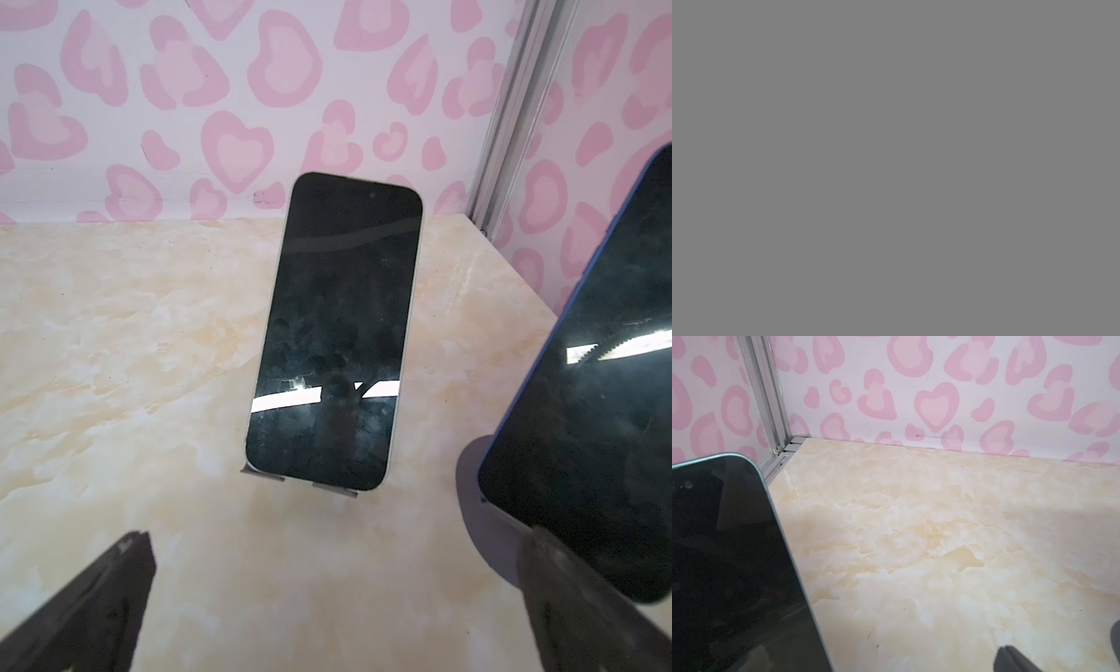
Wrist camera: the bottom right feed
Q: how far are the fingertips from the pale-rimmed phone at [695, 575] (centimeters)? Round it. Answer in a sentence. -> The separation between the fingertips and the pale-rimmed phone at [695, 575] measures 9 cm.
